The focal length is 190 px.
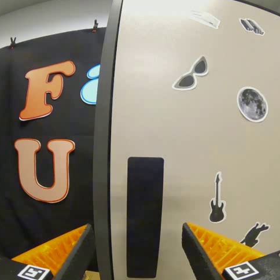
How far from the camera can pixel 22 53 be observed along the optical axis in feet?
2.712

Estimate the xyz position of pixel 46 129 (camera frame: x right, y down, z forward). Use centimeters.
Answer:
(-42.8, -5.7, 79.7)

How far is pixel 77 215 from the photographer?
30.11 inches

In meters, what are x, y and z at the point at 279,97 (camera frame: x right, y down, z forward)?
(0.208, -0.076, 0.221)

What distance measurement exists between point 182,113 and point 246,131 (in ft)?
0.293

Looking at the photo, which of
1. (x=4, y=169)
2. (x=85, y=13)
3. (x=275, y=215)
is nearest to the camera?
(x=275, y=215)

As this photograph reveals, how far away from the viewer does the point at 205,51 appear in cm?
23.1

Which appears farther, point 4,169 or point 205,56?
point 4,169

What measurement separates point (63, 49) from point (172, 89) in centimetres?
88.3

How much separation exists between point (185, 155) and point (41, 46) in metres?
1.063

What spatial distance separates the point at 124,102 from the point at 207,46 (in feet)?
0.519

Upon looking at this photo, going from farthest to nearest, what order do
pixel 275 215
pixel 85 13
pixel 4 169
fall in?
pixel 85 13 > pixel 4 169 > pixel 275 215

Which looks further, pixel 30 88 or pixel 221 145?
pixel 30 88

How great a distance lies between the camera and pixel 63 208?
0.770 meters

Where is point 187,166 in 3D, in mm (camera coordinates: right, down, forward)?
(54, 34, 209)

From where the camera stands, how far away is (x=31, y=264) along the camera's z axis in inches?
2.80

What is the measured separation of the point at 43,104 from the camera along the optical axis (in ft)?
2.641

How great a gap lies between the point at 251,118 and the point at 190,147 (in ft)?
0.325

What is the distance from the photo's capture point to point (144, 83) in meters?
0.222

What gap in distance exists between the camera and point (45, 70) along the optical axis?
0.817 metres

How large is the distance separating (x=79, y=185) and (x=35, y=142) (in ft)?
1.028

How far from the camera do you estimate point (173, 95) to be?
22.1cm

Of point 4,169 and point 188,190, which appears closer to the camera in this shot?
point 188,190
